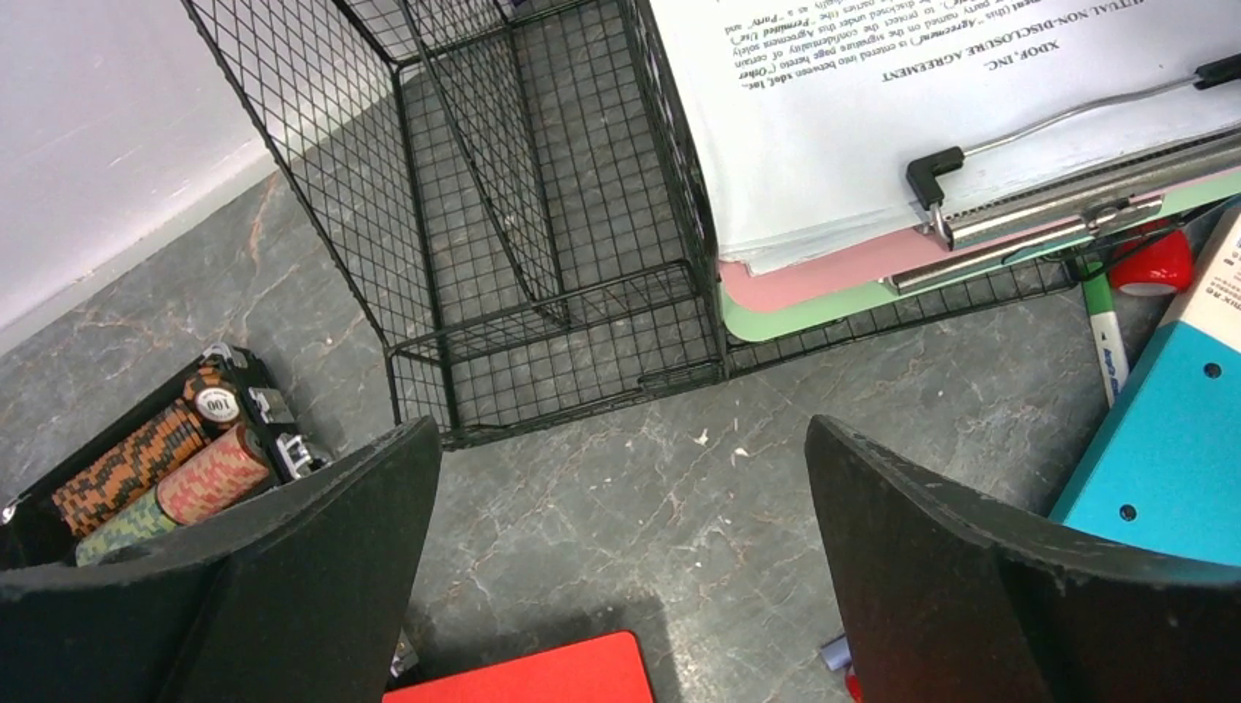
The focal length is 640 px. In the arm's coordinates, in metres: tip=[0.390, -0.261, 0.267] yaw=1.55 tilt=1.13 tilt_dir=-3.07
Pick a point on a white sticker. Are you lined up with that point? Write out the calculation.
White sticker: at (212, 402)
Where the gripper would land if lowered vertically: (706, 476)
Error right in the image: about -0.332 m
Error up in the image: about 0.054 m
Image right, in the arm's axes = (cos(yaw), sin(yaw)) = (cos(1.55), sin(1.55)) = (0.021, 1.000)
Image up, in the arm's axes = (-sin(yaw), cos(yaw)) = (-1.000, 0.021)
Move = error right * image right + error up * image up = -0.332 * (0.021, 1.000) + 0.054 * (-1.000, 0.021) = (-0.061, -0.331) m
Target = tip + move = (0.390, -0.261) + (-0.061, -0.331) = (0.329, -0.592) m
Distance to move = sqrt((-0.061)^2 + (-0.331)^2) = 0.337 m
Lined up (within 0.02 m)? 0.337 >= 0.02, so no
